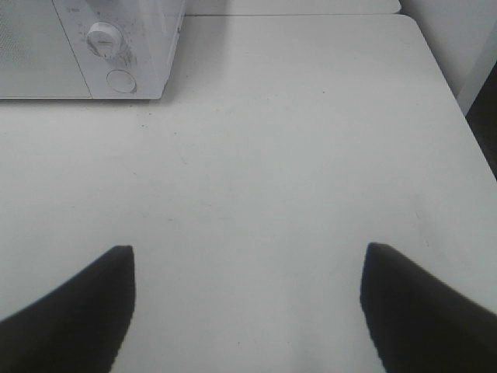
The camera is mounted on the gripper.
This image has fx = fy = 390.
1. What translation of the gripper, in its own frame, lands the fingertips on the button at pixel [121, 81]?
15.4 cm to the left / 0.1 cm up / 41.0 cm forward.
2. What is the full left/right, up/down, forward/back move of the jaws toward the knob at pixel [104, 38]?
15.2 cm to the left / 5.5 cm up / 36.0 cm forward.
